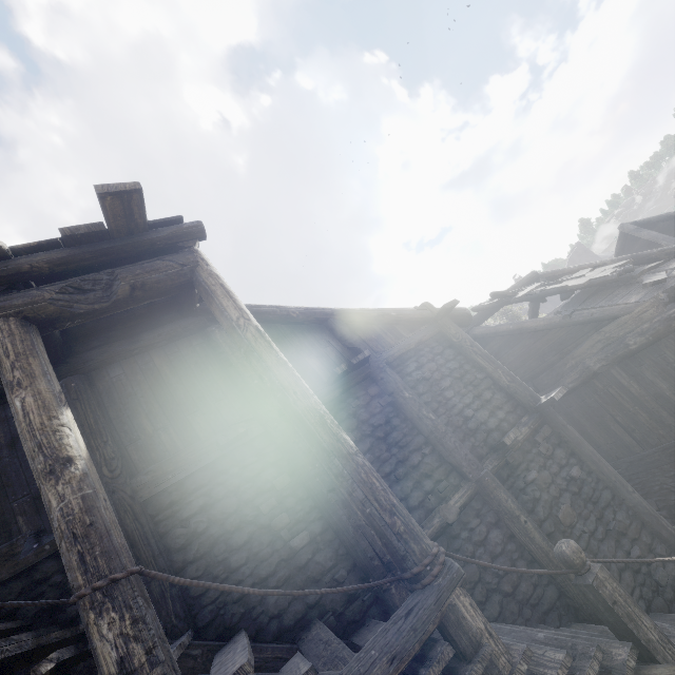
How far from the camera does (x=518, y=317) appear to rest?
1094 inches

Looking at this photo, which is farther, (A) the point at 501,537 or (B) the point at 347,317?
(B) the point at 347,317

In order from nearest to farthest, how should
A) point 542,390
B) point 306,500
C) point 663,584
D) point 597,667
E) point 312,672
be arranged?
1. point 312,672
2. point 597,667
3. point 306,500
4. point 663,584
5. point 542,390

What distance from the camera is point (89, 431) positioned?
5145 millimetres

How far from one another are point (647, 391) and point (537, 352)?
271cm

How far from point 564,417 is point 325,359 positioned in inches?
320

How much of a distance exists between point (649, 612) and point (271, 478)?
6.62 m

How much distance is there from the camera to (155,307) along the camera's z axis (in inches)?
244

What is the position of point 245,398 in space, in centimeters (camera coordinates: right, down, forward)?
(-170, 111, 620)

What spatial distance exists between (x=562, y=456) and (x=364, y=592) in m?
4.81

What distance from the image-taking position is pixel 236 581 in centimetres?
461

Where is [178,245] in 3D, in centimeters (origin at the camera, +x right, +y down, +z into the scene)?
(-232, -135, 493)

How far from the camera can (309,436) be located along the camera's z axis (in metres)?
3.82

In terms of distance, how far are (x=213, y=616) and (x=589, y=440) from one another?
34.6 ft

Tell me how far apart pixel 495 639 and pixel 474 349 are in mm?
5762

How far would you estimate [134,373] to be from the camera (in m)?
5.97

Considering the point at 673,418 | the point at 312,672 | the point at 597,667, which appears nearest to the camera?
the point at 312,672

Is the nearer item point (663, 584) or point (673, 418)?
point (663, 584)

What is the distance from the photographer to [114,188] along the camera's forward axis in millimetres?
3949

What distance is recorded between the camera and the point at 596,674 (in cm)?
295

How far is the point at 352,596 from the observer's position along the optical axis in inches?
189

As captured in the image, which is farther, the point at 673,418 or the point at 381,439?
the point at 673,418

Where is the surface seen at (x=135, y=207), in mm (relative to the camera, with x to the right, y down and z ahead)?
(-2553, -1646, 4266)
